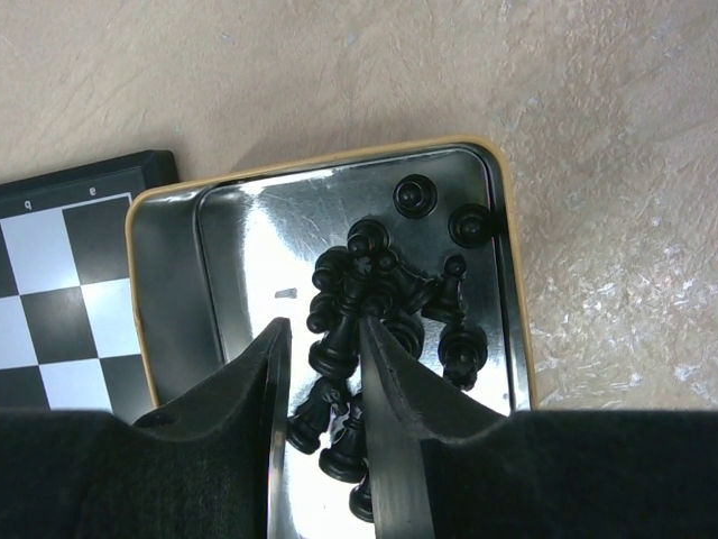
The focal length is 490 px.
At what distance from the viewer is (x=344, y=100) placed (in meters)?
0.179

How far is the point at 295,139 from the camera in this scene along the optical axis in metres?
0.184

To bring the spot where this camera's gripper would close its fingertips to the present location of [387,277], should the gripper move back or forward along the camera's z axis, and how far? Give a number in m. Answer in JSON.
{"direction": "forward", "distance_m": 0.025}

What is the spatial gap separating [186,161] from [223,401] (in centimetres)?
13.8

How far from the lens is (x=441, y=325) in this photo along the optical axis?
0.182m

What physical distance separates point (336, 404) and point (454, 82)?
127 mm

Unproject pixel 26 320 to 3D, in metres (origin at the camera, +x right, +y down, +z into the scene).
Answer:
(-0.143, 0.022, 0.199)

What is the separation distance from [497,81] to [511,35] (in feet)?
0.049

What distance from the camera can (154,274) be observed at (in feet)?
0.527

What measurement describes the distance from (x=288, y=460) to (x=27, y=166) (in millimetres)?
172

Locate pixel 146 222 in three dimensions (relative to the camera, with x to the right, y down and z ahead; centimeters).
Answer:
(-6.9, -1.5, 15.4)

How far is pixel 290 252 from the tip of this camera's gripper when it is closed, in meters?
0.050

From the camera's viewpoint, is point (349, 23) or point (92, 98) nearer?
point (349, 23)

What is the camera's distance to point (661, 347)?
0.575 ft

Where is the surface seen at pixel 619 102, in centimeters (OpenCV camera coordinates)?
(8.5, -5.5, 16.5)

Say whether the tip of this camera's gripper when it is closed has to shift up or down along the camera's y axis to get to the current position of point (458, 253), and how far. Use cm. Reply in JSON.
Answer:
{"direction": "up", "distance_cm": 2.3}

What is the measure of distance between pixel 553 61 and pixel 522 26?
0.051ft

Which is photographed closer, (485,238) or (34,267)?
(485,238)

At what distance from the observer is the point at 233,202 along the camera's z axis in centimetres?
19.0

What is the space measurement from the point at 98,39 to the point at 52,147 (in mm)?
50

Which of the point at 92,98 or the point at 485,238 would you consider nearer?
the point at 485,238

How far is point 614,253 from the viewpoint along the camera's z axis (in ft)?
0.567

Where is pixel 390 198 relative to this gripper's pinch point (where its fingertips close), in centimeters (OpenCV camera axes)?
(2.2, -4.4, 3.0)

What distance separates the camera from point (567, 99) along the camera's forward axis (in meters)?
0.167

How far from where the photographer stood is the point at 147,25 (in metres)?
0.187
